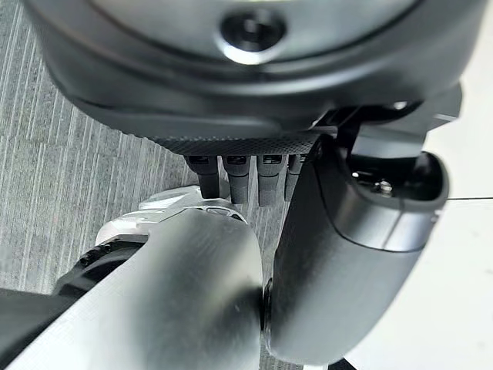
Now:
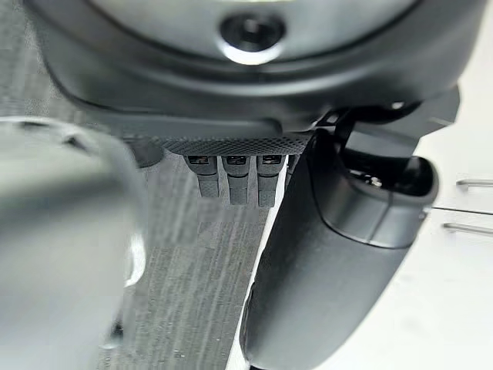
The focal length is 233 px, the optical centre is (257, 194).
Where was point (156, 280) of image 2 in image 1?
hidden
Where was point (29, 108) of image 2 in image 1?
[155, 163]
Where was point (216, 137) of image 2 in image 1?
on the gripper
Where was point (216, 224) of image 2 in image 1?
hidden
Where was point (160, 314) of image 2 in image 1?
hidden
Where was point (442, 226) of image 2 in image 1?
out of view
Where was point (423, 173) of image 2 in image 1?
on the gripper
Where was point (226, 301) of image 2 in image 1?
hidden
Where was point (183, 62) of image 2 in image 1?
on the gripper
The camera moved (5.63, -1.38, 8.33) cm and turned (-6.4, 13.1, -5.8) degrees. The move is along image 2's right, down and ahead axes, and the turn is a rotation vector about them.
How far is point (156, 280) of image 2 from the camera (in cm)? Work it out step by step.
Match in image 1: hidden, so can't triangulate
Estimated depth ≈ 63.9 cm
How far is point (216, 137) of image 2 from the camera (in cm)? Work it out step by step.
Match in image 1: it moves with the camera, so can't triangulate
Estimated depth ≈ 7.1 cm
